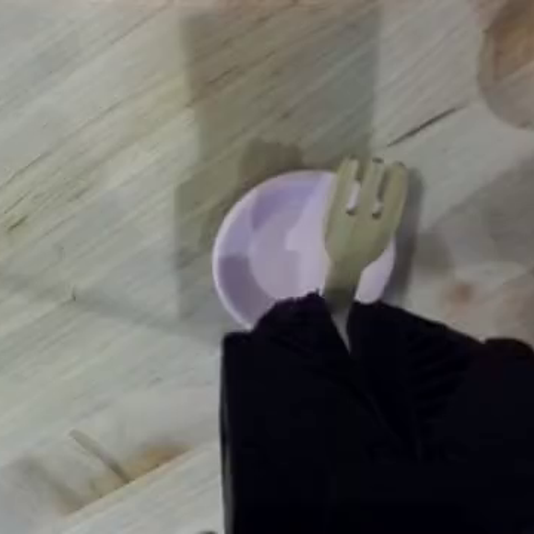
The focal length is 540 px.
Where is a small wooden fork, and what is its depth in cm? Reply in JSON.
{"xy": [364, 214], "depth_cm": 19.2}
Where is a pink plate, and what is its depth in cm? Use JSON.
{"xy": [269, 254], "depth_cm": 23.8}
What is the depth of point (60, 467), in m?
0.283
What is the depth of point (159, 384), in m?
0.266
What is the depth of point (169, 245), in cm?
23.7
